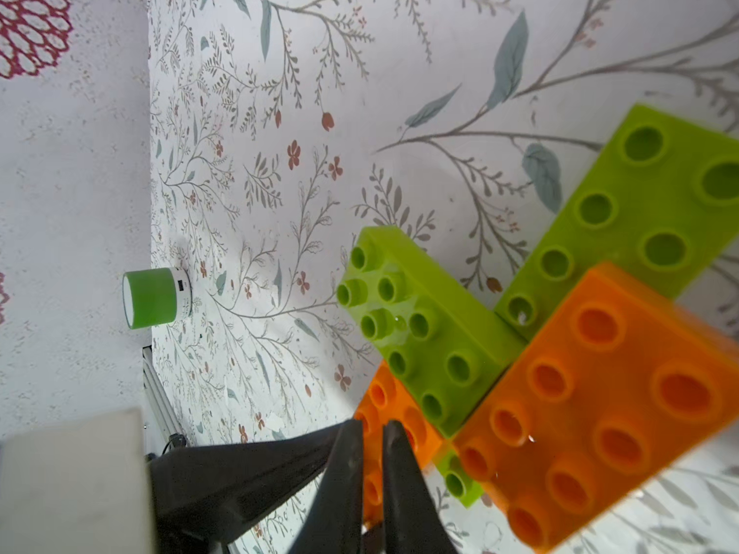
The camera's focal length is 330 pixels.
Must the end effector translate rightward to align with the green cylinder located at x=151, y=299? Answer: nope
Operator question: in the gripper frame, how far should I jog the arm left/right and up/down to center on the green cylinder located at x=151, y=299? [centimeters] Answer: It's 24.7 cm to the left and 11.8 cm down in the gripper's frame.
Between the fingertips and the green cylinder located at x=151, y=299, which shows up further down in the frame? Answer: The fingertips are further down in the frame.
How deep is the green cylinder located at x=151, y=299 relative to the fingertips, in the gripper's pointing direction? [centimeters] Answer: Close to 24.1 cm.
